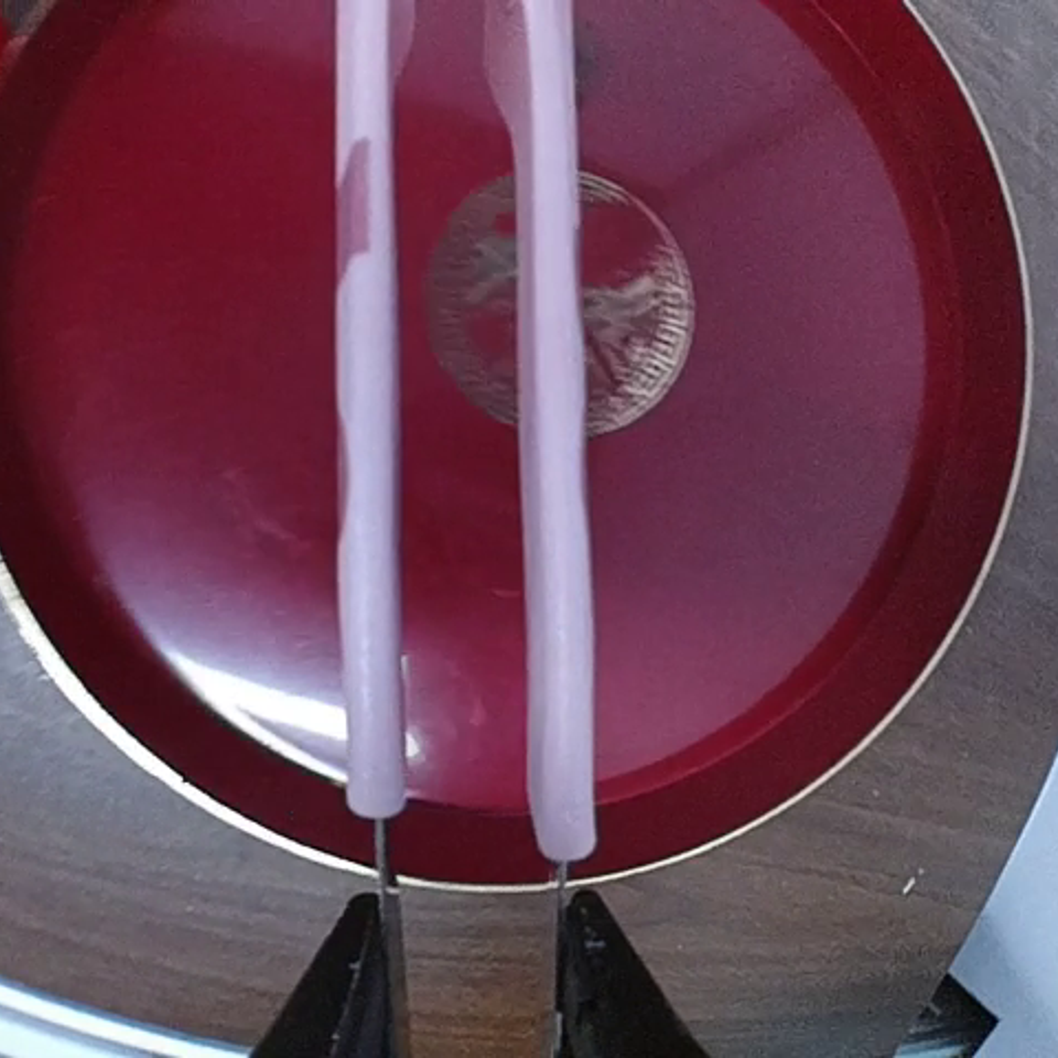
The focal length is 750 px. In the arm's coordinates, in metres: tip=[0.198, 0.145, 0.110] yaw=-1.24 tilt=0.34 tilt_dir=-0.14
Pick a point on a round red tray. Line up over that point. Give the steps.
Round red tray: pixel (807, 292)
Spot straight below the gripper: (412, 692)
Gap right in the picture ≈ 0.116 m
Gap up in the picture ≈ 0.107 m
Picture right, in the arm's axes = (cos(yaw), sin(yaw)) = (cos(-1.24), sin(-1.24)) = (0.325, -0.946)
Picture up, in the arm's axes = (-sin(yaw), cos(yaw)) = (0.946, 0.325)
Move = gap right × picture right + gap up × picture up = 0.116 × (0.325, -0.946) + 0.107 × (0.946, 0.325) = (0.139, -0.075) m
Goal = tip + move = (0.198, 0.145) + (0.139, -0.075) = (0.337, 0.070) m
Length of the move = √(0.139² + (-0.075)²) = 0.158 m
Lined up before moving (within 0.02 m)? 0.158 ≥ 0.02, so no
